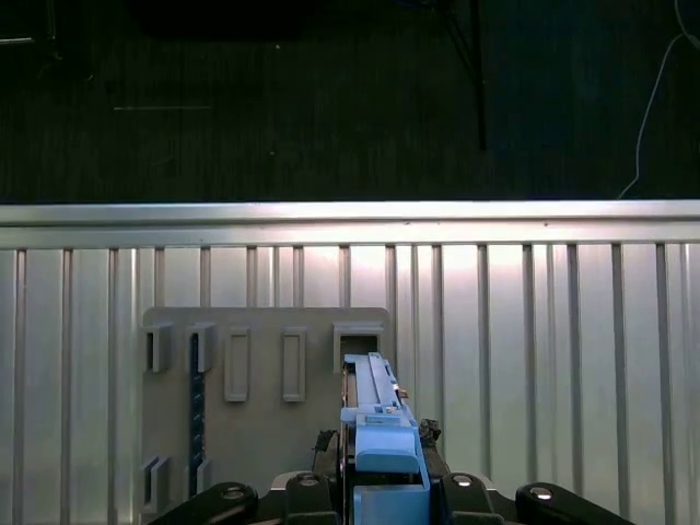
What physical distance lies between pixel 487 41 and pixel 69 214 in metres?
1.20

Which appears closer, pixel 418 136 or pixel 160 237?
pixel 160 237

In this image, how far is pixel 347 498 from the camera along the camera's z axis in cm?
12.7

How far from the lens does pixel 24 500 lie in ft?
1.19

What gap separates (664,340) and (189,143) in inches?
44.60

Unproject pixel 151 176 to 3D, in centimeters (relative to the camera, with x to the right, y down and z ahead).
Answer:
(-53.1, -24.8, 116.3)

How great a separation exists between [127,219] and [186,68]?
0.98 metres

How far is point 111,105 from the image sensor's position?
1.17m

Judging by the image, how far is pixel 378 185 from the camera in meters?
1.17

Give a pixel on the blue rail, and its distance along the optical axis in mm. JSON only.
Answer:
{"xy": [372, 388], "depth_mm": 198}

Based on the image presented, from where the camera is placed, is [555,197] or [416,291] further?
[555,197]

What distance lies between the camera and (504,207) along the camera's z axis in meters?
0.38

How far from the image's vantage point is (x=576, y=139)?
119.0 cm

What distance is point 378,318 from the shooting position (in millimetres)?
365

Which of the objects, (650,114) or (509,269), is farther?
(650,114)

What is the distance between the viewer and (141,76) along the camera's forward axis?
3.851 ft

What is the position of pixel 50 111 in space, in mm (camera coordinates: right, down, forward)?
(-811, -430, 1168)

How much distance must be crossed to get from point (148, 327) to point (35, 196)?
1.10 metres
